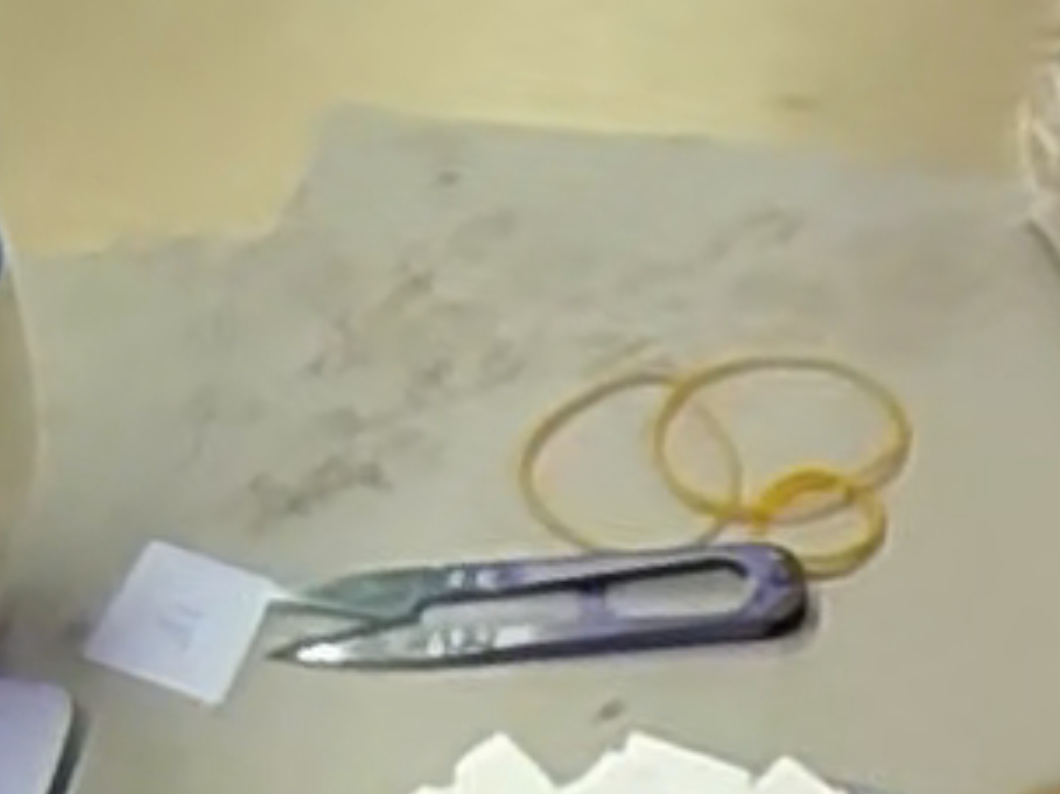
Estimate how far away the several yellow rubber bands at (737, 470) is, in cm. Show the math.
Opposite edges: (531, 426), (902, 484)
Real span ≈ 7.6 cm
Span in the image = sqrt((902 - 531)^2 + (484 - 426)^2) = 376 px
Focal length ≈ 2490 px
Depth = focal length * real span / span in the image = 2490 * 7.6 / 376 = 50.3 cm
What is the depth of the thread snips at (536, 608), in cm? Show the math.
Opposite edges: (262, 635), (811, 584)
Real span ≈ 10.7 cm
Span in the image = sqrt((811 - 262)^2 + (635 - 584)^2) = 551 px
Depth = focal length * real span / span in the image = 2490 * 10.7 / 551 = 48.4 cm
